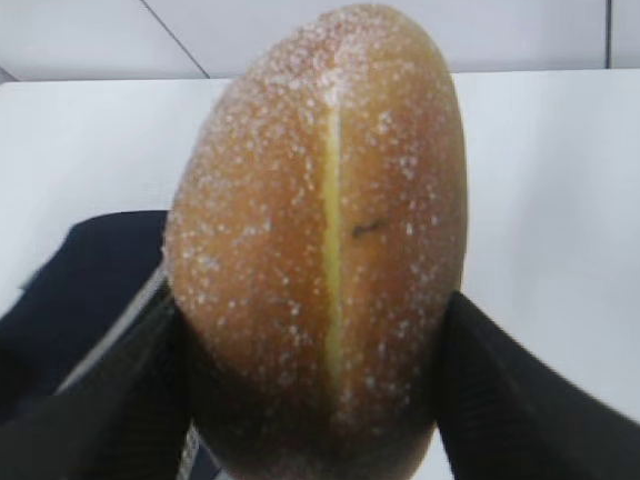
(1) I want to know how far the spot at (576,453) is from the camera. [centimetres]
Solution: 6.5 centimetres
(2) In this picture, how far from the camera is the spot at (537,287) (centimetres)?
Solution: 37.6 centimetres
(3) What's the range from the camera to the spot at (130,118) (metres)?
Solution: 0.646 metres
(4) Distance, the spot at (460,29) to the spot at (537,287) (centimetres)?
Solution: 22.4 centimetres
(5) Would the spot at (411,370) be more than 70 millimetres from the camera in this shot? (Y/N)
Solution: Y
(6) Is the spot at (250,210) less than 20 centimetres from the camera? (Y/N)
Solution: Y
